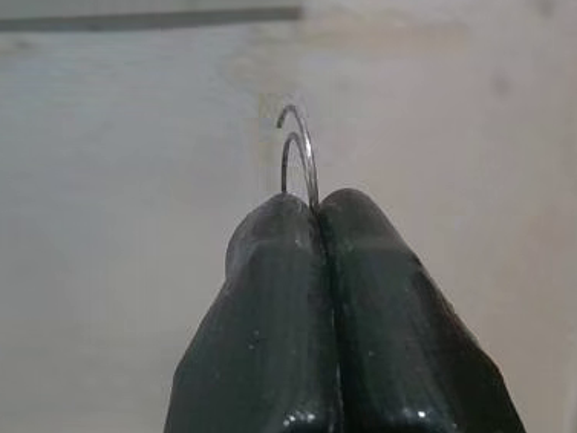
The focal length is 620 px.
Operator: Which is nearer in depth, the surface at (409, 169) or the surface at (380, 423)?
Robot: the surface at (380, 423)
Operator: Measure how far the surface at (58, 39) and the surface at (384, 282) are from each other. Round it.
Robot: 44 cm
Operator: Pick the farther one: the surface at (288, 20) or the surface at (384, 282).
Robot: the surface at (288, 20)
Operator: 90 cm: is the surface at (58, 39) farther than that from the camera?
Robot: no
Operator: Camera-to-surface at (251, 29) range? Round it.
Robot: 45 cm
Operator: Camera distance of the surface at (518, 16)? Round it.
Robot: 47 cm
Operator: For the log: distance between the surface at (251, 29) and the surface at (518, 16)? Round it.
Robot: 20 cm
